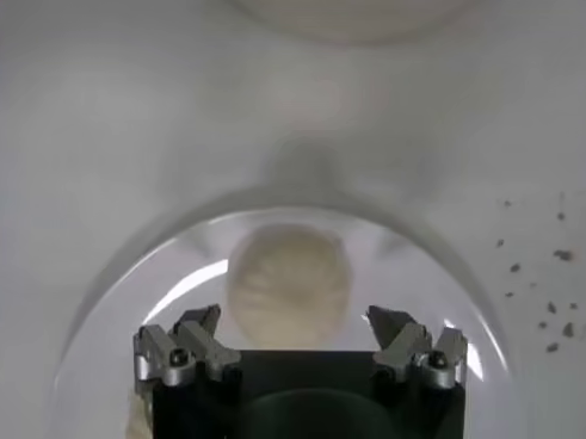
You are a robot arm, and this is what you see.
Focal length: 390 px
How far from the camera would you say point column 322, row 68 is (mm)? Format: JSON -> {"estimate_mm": 314}
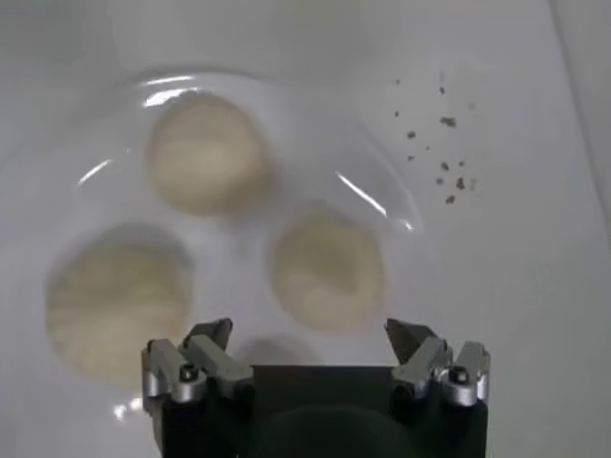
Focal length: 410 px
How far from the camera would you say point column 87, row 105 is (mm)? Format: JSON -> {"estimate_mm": 284}
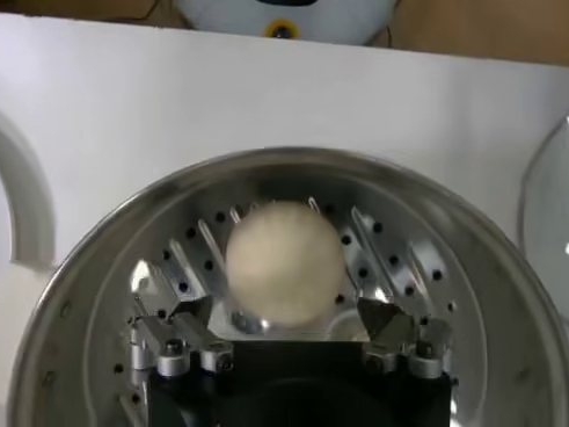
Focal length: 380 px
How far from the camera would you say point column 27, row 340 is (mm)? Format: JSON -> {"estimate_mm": 181}
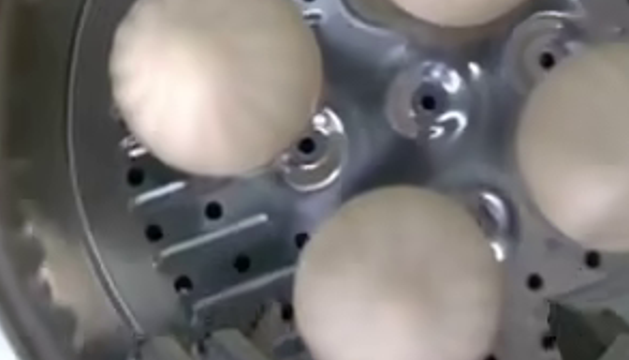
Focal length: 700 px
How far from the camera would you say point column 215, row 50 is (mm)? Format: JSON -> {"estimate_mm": 234}
